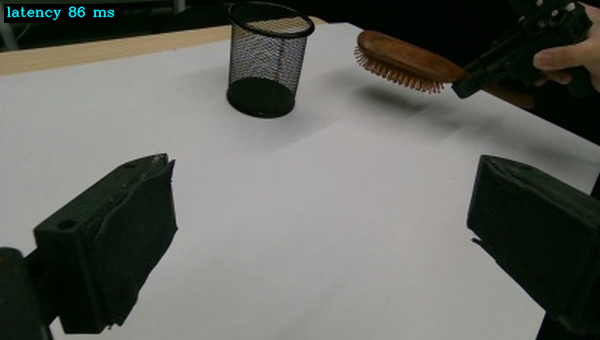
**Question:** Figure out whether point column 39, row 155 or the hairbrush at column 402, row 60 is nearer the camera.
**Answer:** Point column 39, row 155

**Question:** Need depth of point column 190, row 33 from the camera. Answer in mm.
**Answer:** About 546 mm

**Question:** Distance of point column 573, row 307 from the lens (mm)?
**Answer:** About 67 mm

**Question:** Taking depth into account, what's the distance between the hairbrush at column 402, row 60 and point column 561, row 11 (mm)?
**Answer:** About 163 mm

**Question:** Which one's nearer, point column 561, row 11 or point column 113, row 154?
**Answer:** Point column 113, row 154

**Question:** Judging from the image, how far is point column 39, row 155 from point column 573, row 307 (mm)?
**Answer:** About 345 mm

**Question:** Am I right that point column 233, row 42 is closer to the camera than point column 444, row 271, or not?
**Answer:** No

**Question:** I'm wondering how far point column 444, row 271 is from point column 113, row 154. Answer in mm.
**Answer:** About 301 mm

